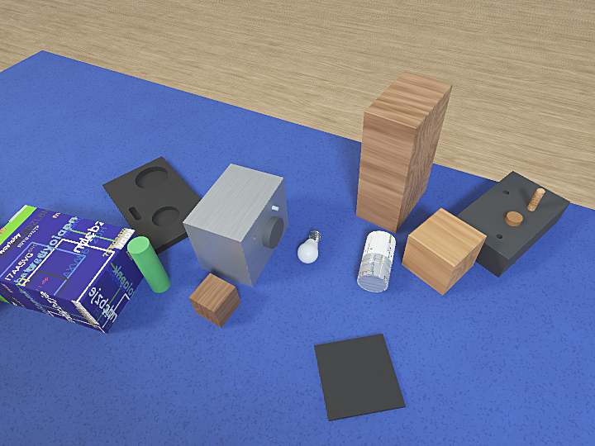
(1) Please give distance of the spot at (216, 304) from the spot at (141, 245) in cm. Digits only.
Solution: 10
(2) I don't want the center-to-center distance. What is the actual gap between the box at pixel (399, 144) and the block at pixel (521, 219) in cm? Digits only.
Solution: 5
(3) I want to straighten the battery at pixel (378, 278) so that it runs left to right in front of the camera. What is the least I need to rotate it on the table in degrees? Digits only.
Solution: 73
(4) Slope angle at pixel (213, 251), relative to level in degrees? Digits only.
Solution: 90
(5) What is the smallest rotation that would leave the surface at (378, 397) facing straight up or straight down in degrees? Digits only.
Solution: 0
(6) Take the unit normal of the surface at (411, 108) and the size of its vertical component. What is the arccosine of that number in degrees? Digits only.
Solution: 0
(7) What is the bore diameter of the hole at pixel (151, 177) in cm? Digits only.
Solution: 5
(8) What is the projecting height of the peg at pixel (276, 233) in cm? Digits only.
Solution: 1
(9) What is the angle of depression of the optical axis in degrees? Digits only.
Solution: 49
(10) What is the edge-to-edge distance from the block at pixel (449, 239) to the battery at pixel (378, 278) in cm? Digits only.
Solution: 1
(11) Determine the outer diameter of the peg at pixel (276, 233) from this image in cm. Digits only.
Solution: 4
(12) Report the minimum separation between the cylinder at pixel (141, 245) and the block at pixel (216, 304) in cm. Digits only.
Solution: 5
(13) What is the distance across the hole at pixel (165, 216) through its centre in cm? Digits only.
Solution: 4
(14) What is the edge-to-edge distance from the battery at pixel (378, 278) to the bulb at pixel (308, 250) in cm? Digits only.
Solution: 5
